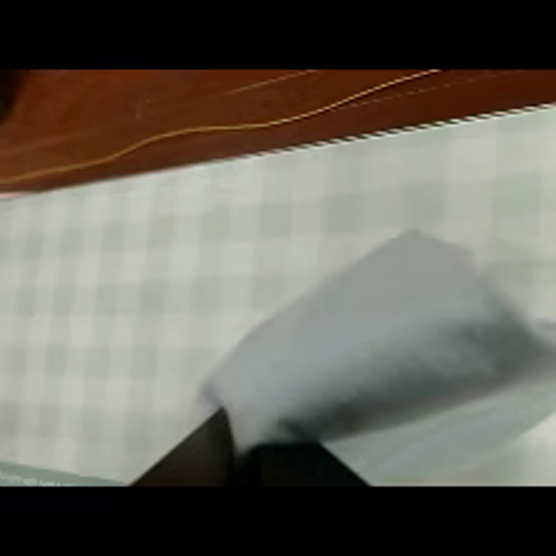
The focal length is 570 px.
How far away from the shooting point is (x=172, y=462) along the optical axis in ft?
0.475

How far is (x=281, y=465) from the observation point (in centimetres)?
14.8

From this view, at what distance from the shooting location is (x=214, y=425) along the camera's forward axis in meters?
0.171
